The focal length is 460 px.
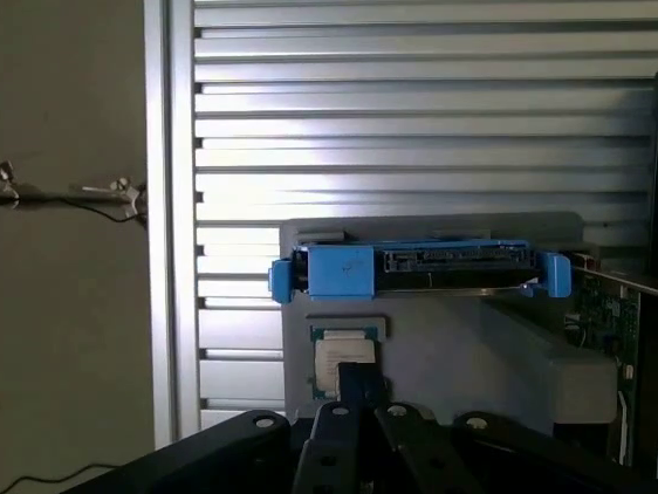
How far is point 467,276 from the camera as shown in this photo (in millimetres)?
180

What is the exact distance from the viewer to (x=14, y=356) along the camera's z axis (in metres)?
1.20

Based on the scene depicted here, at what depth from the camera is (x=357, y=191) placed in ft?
1.08

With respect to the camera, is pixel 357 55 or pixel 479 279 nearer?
pixel 479 279

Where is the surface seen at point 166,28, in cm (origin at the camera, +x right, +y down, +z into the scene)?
(-11.7, -15.7, 32.7)

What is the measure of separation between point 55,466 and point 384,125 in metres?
1.36

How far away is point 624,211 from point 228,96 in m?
0.29

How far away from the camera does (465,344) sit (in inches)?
12.94

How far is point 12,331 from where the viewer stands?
3.911 ft

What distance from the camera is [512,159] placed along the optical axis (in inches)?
12.79

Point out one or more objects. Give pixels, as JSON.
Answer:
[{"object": "cpu", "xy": [330, 362]}]

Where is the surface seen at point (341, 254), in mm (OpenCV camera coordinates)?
(5, 3, 176)

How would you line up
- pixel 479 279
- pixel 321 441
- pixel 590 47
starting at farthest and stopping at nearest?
pixel 590 47
pixel 479 279
pixel 321 441

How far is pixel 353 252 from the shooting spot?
17.6 cm

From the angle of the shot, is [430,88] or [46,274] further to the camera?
[46,274]

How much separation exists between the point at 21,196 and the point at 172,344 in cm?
105.3

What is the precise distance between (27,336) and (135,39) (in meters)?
0.81

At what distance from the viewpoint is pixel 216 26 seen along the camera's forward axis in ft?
1.07
